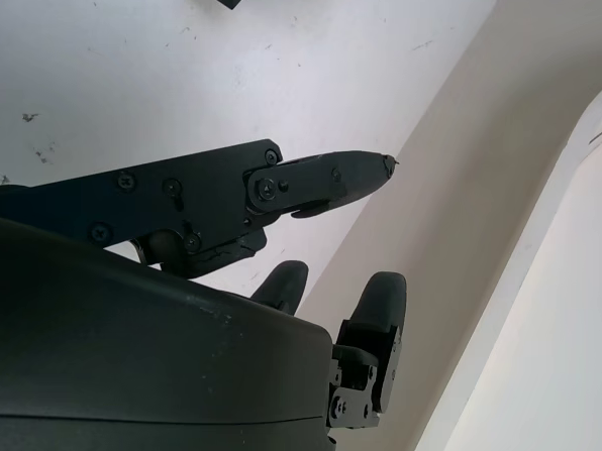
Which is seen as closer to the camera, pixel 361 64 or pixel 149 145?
pixel 149 145

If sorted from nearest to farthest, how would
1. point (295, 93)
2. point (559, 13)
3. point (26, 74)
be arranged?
point (26, 74)
point (295, 93)
point (559, 13)

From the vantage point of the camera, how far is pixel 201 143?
0.896ft

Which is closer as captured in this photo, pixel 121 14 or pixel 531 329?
pixel 121 14

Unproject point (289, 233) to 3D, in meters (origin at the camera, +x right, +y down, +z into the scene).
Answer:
(-0.014, 0.010, 0.488)

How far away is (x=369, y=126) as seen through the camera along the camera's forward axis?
526 mm

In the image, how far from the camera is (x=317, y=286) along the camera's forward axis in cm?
64.1

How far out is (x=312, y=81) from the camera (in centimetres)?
35.5

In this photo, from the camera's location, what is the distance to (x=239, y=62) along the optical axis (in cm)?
26.7

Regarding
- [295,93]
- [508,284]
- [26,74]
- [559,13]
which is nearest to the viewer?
[26,74]

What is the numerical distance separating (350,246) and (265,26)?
0.44 metres

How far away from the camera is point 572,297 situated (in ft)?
2.15

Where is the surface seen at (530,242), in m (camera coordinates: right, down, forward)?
(0.303, 0.023, 0.517)

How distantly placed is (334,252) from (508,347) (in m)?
0.31

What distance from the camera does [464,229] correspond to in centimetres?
67.9

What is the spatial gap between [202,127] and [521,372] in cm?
60.3

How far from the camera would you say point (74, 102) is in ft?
0.62

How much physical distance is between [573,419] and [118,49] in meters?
0.75

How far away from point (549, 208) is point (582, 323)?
0.813 ft

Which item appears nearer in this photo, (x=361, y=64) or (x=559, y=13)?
(x=361, y=64)

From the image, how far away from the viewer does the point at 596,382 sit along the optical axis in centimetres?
61.9

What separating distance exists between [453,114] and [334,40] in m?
0.46

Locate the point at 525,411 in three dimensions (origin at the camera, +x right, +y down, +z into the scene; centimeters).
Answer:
(34.0, 28.1, 58.8)
